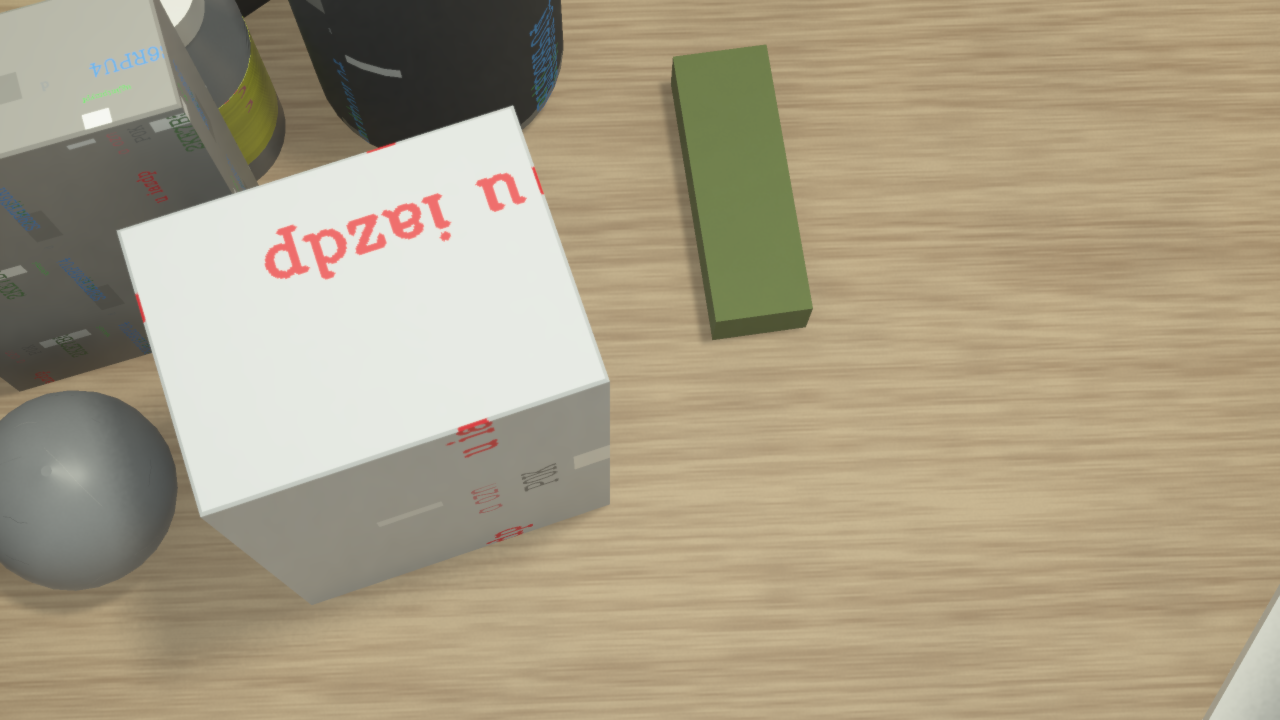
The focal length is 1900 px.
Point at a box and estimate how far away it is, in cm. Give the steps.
Location: (378, 359)
Edge pixels: (175, 430), (581, 301)
Size in the image = √((581 - 175)² + (430 - 301)²) = 426 px
Actual size ≈ 9.3 cm
Depth = focal length · actual size / size in the image = 1900 · 9.3 / 426 = 41.5 cm
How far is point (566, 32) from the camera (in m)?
0.607
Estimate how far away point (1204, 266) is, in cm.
59.1
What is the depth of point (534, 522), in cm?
55.4
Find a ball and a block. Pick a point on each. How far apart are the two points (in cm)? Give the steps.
Ball: at (82, 490), depth ≈ 51.3 cm
Block: at (740, 192), depth ≈ 57.2 cm
Gap in the image plane ≈ 20.0 cm
Depth gap = 57.2 - 51.3 = 5.9 cm
Straight-line distance = √(gap in the image plane² + depth gap²) = √(20.0² + 5.9²) = 20.9 cm
